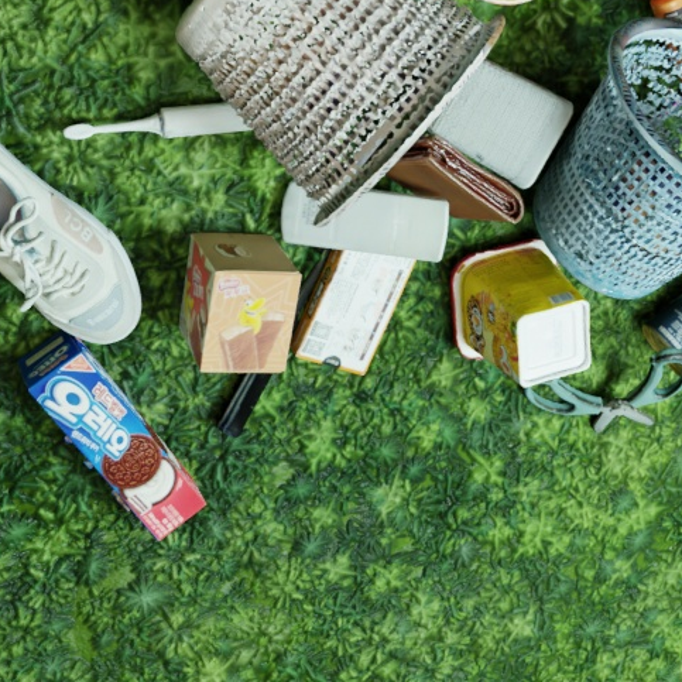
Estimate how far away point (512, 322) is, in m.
1.186
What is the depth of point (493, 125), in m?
1.130
